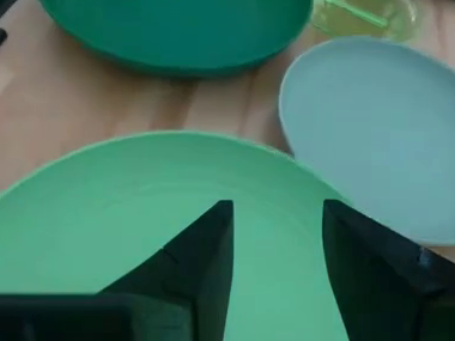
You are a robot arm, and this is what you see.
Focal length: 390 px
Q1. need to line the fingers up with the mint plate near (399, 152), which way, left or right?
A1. right

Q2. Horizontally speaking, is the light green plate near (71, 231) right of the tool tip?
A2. nope

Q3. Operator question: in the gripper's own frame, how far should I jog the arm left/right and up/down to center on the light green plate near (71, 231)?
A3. left by 10.3 cm and down by 6.2 cm

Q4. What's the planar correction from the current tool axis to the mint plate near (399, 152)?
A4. right by 11.7 cm and down by 5.5 cm

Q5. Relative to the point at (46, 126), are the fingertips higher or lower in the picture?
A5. lower

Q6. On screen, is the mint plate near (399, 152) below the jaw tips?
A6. nope

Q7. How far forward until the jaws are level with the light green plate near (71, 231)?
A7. 8.8 cm

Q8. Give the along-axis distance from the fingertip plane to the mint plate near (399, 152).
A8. 19.2 cm

